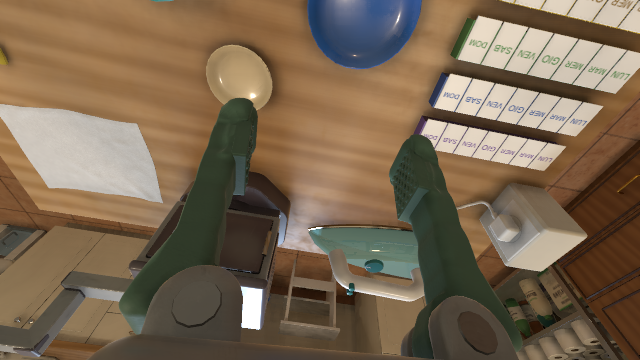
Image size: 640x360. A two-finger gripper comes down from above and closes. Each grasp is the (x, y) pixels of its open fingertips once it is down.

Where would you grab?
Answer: [[496, 122], [527, 78]]

